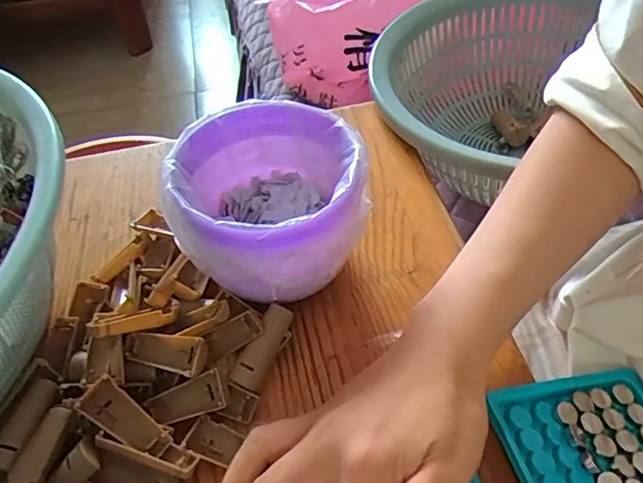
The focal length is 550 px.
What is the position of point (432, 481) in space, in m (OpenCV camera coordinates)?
(0.044, 0.096, 0.218)

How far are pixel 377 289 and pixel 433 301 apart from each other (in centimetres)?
7.3

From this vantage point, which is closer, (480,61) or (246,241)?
(246,241)

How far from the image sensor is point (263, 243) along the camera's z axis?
276 millimetres

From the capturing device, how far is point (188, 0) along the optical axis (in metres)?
1.77

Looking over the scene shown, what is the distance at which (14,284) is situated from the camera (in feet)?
0.81

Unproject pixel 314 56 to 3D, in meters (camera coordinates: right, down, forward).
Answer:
(-0.008, -0.213, 0.629)

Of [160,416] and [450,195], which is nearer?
[160,416]

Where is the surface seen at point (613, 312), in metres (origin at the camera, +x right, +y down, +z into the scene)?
(0.169, 0.041, 0.315)

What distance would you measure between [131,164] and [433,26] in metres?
0.32

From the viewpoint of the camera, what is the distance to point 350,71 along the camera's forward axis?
609mm

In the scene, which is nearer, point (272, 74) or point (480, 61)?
point (480, 61)

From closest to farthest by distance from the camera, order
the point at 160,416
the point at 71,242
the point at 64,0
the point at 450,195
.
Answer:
the point at 160,416
the point at 71,242
the point at 450,195
the point at 64,0

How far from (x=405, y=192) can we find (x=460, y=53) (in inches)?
9.60

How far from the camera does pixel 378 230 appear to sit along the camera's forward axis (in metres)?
0.38

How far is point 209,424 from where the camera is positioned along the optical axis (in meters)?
0.29

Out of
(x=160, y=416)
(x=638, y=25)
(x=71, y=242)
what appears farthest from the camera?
(x=71, y=242)

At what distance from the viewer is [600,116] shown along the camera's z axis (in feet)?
0.95

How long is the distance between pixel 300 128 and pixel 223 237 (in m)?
0.10

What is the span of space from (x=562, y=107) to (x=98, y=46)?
5.014 ft

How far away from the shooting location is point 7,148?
333mm

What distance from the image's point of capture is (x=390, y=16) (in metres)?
0.59

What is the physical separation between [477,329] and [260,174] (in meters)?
0.19
